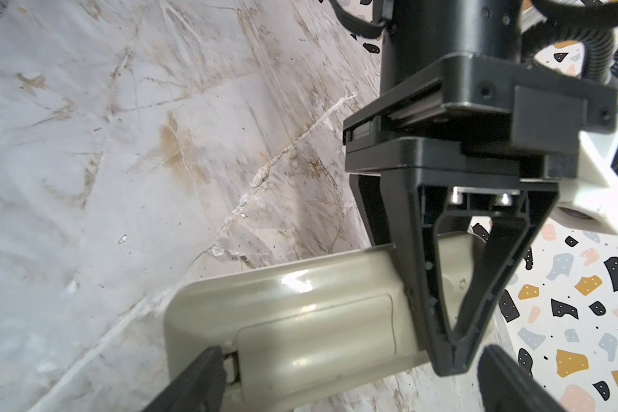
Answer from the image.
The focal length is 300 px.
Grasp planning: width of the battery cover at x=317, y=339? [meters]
The battery cover at x=317, y=339 measures 0.024 meters across.
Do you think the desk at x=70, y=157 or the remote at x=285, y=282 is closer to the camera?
Checking the desk at x=70, y=157 against the remote at x=285, y=282, the one with less depth is the remote.
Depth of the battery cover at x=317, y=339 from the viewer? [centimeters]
Measured from the camera, the battery cover at x=317, y=339 is 10.5 centimeters away.
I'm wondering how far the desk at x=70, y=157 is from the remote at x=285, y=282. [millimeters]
The actual distance between the remote at x=285, y=282 and the desk at x=70, y=157 is close to 161 millimeters.
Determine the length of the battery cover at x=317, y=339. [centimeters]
The overall length of the battery cover at x=317, y=339 works out to 5.4 centimeters.
